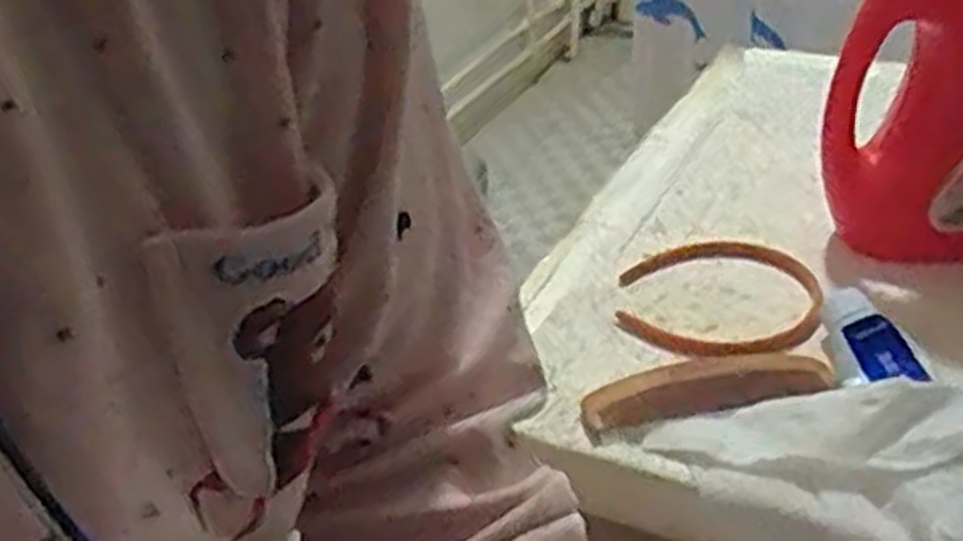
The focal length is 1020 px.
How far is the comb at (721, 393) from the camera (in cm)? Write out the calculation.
Edge pixels: (581, 414), (824, 362)
Physical size ~ 15.1 cm
Size in the image = sqrt((824 - 581)**2 + (414 - 362)**2) = 249 px
Depth = focal length * physical size / size in the image = 1020 * 15.1 / 249 = 61.9 cm
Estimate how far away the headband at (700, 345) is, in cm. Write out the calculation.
Edge pixels: (616, 312), (821, 312)
Physical size ~ 14.2 cm
Size in the image = 821 - 616 = 205 px
Depth = focal length * physical size / size in the image = 1020 * 14.2 / 205 = 70.7 cm
